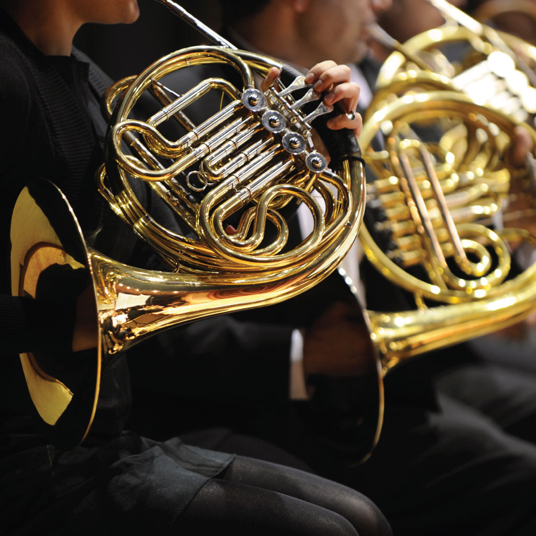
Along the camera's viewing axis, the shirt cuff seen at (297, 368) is 110.4 centimeters out.
